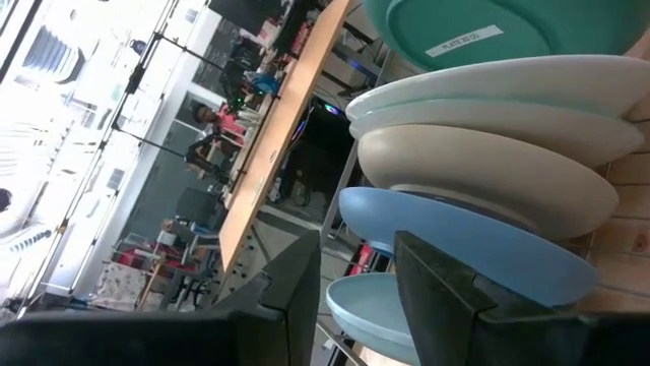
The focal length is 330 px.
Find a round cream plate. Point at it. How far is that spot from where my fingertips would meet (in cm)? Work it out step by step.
Where the fingertips would meet: pixel (358, 243), depth: about 11.0 cm
Round cream plate: pixel (483, 169), depth: about 20.1 cm
Forward = object depth - fingertip depth = 20.1 - 11.0 = 9.1 cm
Right of the fingertips: about 8.6 cm
Down from the fingertips: about -2.9 cm
Total distance = sqrt(forward^2 + right^2 + down^2) = sqrt(9.1^2 + 8.6^2 + (-2.9)^2) = 12.9 cm
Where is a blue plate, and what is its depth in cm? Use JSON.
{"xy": [509, 254], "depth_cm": 18.4}
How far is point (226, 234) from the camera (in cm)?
211.3
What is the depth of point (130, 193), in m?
3.842
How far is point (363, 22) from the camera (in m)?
3.146
